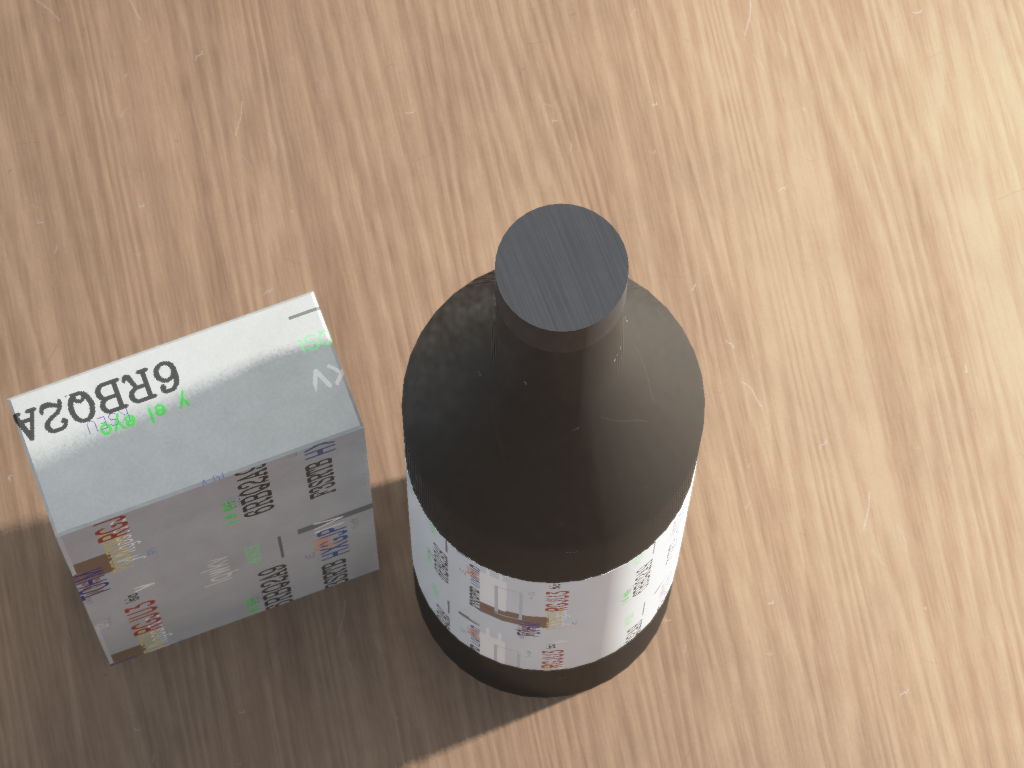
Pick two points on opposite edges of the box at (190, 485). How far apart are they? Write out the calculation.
True size ≈ 8.3 cm
Opposite edges: (54, 533), (362, 425)
Size in pixels = √((362 - 54)² + (533 - 425)²) = 326 px
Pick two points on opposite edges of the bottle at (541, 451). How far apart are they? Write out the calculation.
True size ≈ 7.3 cm
Opposite edges: (404, 451), (698, 451)
Size in pixels = 698 - 404 = 294 px
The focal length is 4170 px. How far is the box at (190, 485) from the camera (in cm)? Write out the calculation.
Distance from the camera = focal length · true size / size in pixels = 4170 · 8.3 / 326 = 106.2 cm
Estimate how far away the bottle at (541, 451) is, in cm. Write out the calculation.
Distance from the camera = focal length · true size / size in pixels = 4170 · 7.3 / 294 = 103.5 cm
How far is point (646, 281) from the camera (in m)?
1.246
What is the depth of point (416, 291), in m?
1.245
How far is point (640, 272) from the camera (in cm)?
124.7
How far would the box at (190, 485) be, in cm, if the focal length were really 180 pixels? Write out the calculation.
Distance from the camera = focal length · true size / size in pixels = 180 · 8.3 / 326 = 4.6 cm
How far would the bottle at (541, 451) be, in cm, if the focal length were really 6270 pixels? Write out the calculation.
Distance from the camera = focal length · true size / size in pixels = 6270 · 7.3 / 294 = 155.7 cm
